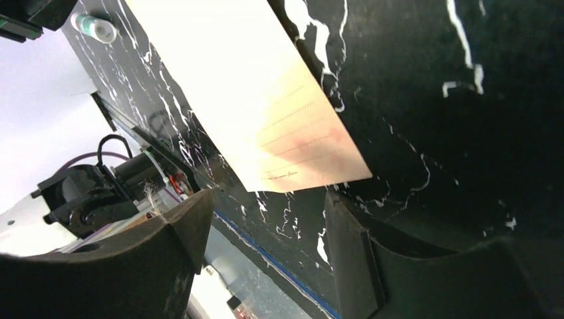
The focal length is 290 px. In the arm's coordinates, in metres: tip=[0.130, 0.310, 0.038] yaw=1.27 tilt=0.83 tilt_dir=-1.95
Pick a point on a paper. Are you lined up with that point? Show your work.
Paper: at (275, 129)
Spot straight below the gripper: (301, 171)
Error right in the picture ≈ -0.020 m
Error up in the picture ≈ 0.019 m
Picture right, in the arm's axes = (cos(yaw), sin(yaw)) = (cos(1.27), sin(1.27)) = (0.296, 0.955)
Picture up, in the arm's axes = (-sin(yaw), cos(yaw)) = (-0.955, 0.296)
Move = error right × picture right + error up × picture up = -0.020 × (0.296, 0.955) + 0.019 × (-0.955, 0.296) = (-0.024, -0.013) m
Goal = tip + move = (0.130, 0.310) + (-0.024, -0.013) = (0.106, 0.297) m
Length of the move = √((-0.024)² + (-0.013)²) = 0.027 m
Lined up (within 0.02 m)? 0.027 ≥ 0.02, so no
